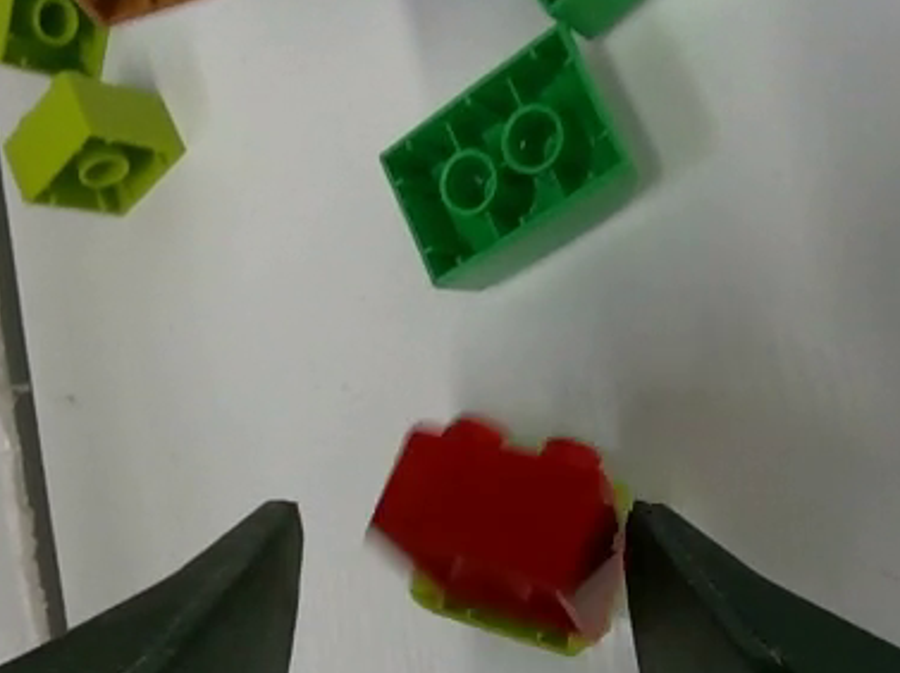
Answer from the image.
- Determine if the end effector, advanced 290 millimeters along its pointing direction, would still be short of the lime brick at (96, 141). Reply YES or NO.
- NO.
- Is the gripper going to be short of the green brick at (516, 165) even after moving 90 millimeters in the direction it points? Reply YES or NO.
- NO.
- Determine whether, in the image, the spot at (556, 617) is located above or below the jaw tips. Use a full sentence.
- The spot at (556, 617) appears below the jaw tips in the image.
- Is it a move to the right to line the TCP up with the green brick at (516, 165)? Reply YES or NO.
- YES.
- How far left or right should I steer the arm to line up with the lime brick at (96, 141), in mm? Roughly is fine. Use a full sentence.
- The left/right displacement of the lime brick at (96, 141) relative to the tool tip is 96 millimeters to the left.
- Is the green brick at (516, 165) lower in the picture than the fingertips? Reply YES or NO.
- NO.
